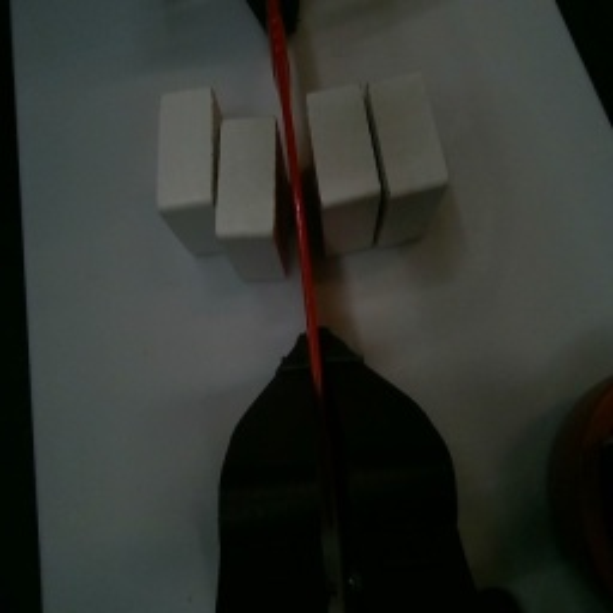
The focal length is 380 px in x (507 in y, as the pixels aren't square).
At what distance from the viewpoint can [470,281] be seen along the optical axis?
153 mm

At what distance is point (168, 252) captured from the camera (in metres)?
0.163

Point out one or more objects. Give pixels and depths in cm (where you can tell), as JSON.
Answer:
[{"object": "roll", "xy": [348, 156]}, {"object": "board", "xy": [144, 360], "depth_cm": 15.6}, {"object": "blade", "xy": [310, 288]}]

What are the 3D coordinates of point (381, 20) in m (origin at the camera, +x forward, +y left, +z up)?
(0.174, -0.035, 0.102)

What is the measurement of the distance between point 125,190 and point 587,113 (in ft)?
0.674

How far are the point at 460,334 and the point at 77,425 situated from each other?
6.23 inches

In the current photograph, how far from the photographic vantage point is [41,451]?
0.499ft

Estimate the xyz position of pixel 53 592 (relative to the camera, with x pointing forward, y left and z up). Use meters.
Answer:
(0.142, 0.097, -0.081)

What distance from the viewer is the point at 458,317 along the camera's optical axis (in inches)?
5.93

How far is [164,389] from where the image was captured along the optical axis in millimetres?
153

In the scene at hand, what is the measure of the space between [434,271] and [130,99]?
0.496ft

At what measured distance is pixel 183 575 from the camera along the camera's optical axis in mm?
141

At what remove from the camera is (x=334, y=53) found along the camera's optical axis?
0.567 ft

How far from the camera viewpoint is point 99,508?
0.482 feet

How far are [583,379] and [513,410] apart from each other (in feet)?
0.093
